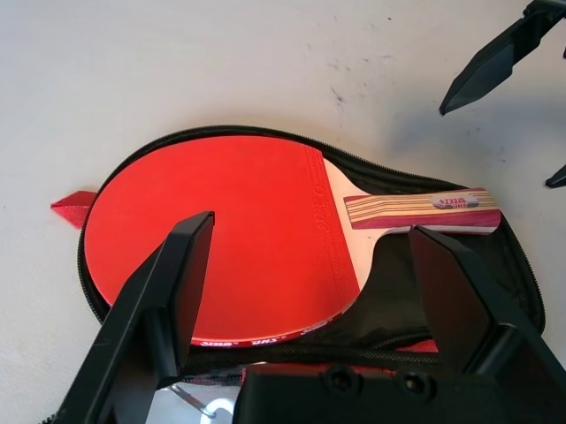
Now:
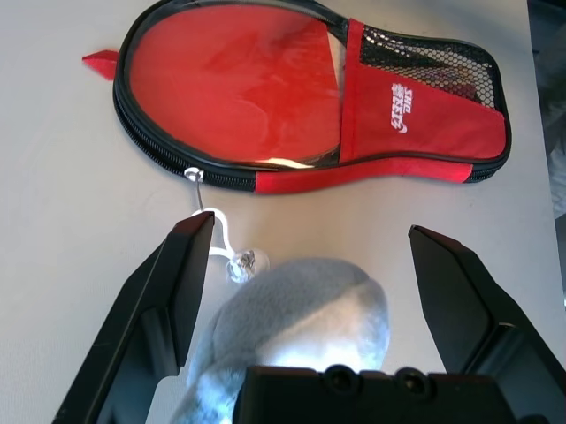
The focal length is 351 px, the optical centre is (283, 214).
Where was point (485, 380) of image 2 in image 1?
on the gripper
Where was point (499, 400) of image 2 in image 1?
on the gripper
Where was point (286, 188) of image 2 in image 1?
hidden
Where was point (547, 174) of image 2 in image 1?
out of view
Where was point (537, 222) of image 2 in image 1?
out of view
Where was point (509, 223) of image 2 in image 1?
out of view
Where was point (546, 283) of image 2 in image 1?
out of view
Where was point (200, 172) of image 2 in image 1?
hidden
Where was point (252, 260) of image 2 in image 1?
out of view
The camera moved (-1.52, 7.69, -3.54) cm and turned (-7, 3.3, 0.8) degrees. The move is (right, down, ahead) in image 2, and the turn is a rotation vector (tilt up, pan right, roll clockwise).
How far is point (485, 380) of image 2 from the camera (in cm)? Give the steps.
In image 1: it moves with the camera, so can't triangulate
Depth ≈ 6.2 cm
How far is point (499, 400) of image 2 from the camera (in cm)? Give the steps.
In image 1: it moves with the camera, so can't triangulate
Depth ≈ 5.8 cm
